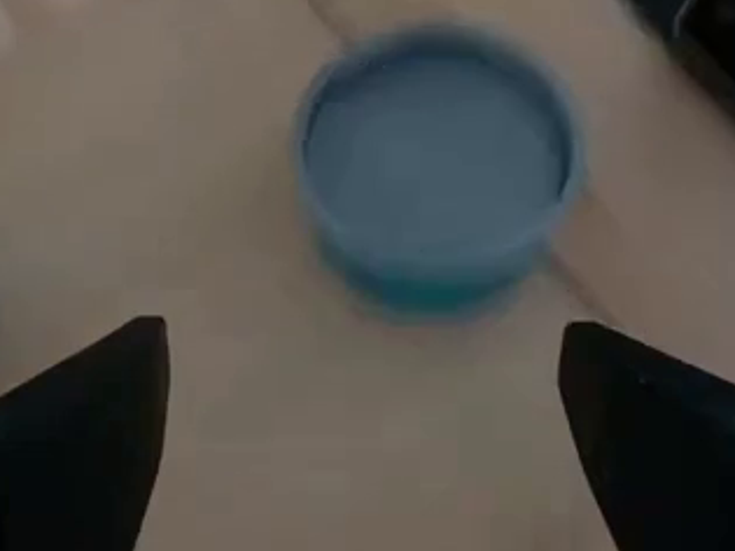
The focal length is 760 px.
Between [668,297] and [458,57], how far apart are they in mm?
113

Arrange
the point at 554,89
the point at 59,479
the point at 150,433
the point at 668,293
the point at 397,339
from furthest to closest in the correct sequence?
the point at 668,293 > the point at 397,339 > the point at 554,89 > the point at 150,433 > the point at 59,479

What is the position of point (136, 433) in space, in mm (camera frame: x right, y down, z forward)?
(-27, 18, 87)

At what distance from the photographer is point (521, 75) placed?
0.592 feet

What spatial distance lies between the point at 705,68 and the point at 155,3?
0.186 m

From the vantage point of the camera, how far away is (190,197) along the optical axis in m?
0.211

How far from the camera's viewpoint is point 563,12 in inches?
11.22

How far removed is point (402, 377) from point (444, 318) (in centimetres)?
1.9

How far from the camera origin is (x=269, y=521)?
0.184 metres

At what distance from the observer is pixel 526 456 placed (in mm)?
189

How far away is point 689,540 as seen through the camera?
84 millimetres

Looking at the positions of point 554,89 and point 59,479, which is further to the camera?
point 554,89

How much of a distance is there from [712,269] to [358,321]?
0.125 m

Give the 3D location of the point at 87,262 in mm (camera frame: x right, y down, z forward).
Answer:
(-78, -4, 204)

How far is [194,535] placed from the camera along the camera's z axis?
18.2 centimetres

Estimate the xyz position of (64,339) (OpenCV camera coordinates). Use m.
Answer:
(-0.081, 0.017, 0.196)

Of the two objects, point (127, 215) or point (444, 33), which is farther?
point (127, 215)

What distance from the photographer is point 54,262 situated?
0.667 feet

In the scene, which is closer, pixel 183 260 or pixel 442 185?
pixel 442 185

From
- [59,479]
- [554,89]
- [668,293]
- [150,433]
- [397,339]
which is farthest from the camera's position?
[668,293]

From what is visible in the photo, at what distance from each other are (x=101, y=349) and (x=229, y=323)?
0.357 ft

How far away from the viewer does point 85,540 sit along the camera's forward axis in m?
0.074

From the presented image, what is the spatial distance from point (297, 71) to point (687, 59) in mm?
145
